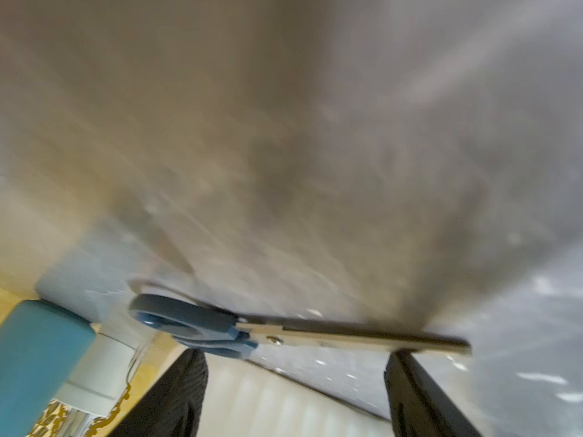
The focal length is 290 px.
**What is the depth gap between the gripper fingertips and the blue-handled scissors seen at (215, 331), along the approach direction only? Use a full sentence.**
For the fingertips to be even with the blue-handled scissors seen at (215, 331), the arm must advance 3.6 centimetres.

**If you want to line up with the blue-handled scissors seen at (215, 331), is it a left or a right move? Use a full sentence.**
From the hand's current position, the blue-handled scissors seen at (215, 331) is to the left.

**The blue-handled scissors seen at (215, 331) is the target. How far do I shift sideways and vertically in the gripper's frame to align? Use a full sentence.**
The alignment correction needed for the blue-handled scissors seen at (215, 331) in the gripper's frame is 3.8 centimetres left and 2.8 centimetres down.

